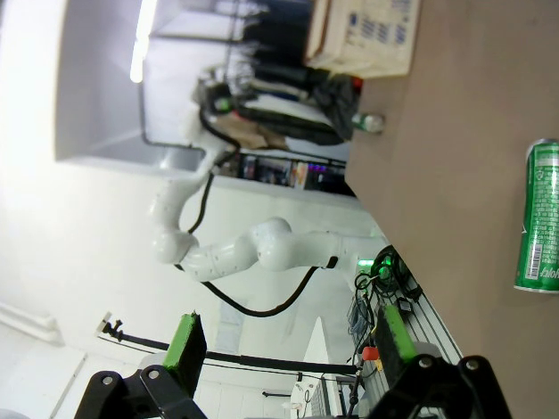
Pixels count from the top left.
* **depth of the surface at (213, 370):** 2.051m
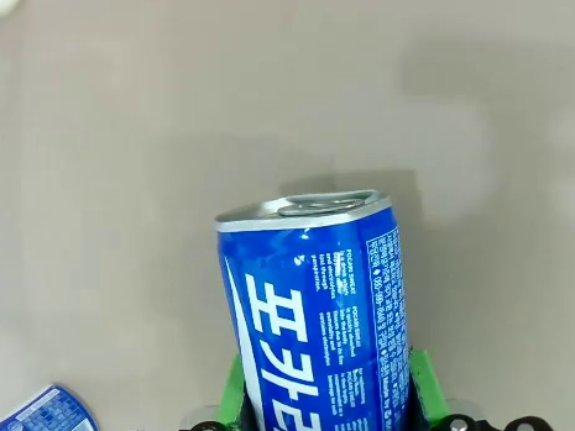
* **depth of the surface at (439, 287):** 0.154m
